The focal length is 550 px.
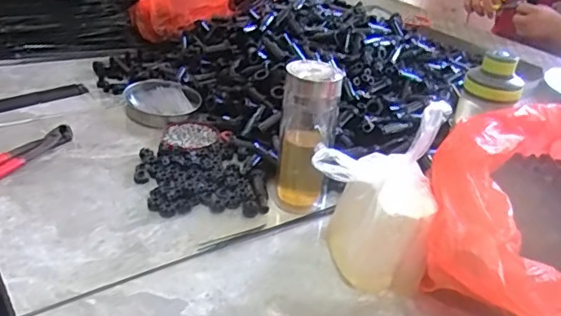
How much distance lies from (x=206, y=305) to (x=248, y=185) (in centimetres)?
20.1

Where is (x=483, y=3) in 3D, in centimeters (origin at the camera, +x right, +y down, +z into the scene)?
(54.3, -41.2, 145.5)

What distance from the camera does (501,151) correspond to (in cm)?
55.1

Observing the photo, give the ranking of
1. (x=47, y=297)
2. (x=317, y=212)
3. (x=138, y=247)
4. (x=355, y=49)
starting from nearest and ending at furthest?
(x=47, y=297)
(x=138, y=247)
(x=317, y=212)
(x=355, y=49)

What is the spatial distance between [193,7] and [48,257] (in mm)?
653

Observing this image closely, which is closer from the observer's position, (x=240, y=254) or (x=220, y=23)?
(x=240, y=254)

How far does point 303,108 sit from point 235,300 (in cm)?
22.9

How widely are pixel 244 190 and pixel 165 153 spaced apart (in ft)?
0.426

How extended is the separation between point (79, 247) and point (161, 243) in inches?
3.35

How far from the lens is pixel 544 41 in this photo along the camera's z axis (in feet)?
4.576

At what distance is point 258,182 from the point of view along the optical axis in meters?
0.697

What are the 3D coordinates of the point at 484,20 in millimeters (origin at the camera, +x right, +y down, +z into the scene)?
(611, -411, 1631)

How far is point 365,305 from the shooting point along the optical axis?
54.6 cm

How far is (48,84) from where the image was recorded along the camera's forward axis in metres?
0.913

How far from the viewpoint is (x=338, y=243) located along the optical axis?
0.579 meters

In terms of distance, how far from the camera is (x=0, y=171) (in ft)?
2.233

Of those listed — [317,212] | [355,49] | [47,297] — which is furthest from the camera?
[355,49]

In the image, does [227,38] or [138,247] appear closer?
[138,247]

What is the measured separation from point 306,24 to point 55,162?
0.538 m

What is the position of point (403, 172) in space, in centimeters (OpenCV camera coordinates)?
(12.3, 1.4, 54.6)

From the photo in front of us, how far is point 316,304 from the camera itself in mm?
540

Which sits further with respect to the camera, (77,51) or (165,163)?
(77,51)

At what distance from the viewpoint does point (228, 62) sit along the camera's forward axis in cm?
93.2
